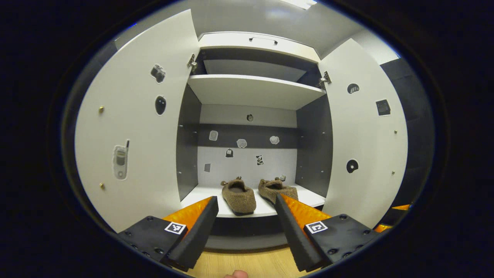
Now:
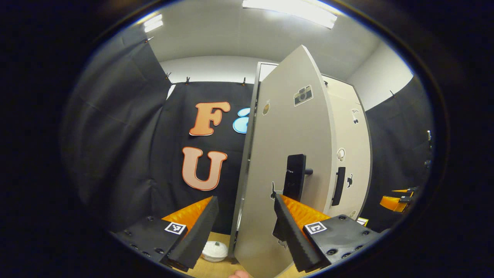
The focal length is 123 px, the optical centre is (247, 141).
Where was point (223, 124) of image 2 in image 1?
hidden
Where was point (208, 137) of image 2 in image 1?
hidden
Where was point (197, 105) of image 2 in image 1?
hidden
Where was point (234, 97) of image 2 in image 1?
hidden
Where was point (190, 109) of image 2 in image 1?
hidden
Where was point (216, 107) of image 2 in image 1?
hidden
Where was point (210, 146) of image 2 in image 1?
hidden
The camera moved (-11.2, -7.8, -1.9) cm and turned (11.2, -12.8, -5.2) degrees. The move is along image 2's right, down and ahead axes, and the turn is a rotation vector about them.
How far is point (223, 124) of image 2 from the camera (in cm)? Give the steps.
In image 1: hidden, so can't triangulate
Depth by eye: about 96.2 cm
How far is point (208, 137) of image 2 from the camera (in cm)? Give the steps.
In image 1: hidden, so can't triangulate
Depth by eye: about 93.6 cm
